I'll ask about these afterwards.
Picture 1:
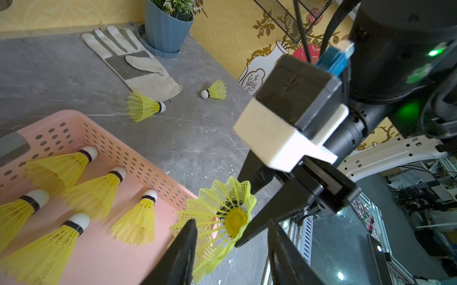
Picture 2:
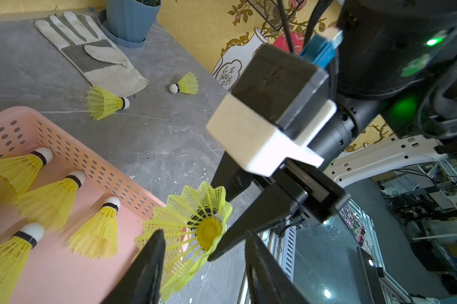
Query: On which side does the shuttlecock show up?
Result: left
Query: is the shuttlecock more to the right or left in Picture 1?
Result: left
